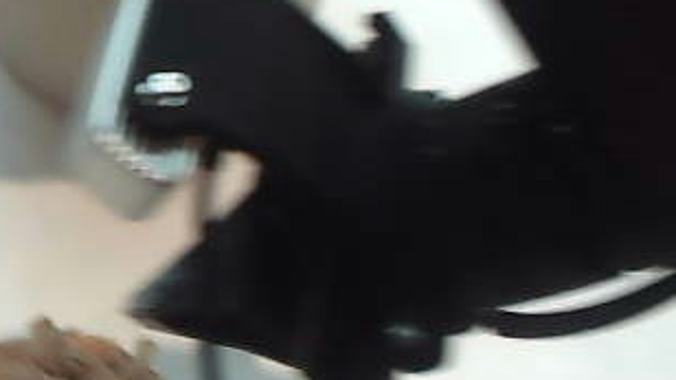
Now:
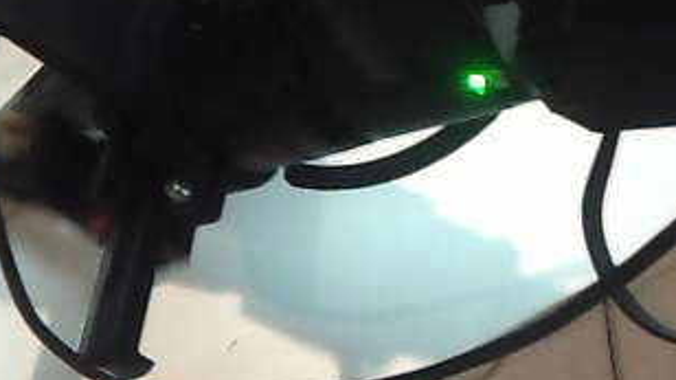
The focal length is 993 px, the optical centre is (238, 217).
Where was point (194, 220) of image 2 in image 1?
moved
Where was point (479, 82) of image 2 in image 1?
moved
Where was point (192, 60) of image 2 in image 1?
moved
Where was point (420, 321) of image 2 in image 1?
out of view
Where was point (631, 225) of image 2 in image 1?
out of view
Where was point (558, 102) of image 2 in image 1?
moved
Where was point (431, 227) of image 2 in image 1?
out of view
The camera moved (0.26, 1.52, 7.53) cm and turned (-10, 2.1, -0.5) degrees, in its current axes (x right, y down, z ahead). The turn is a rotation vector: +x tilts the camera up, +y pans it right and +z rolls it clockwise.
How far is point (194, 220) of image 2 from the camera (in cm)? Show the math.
Same point in image 1: it moved, so can't triangulate
Depth ~ 28.6 cm
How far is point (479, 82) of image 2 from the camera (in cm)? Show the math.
Same point in image 1: it moved, so can't triangulate
Depth ~ 22.1 cm
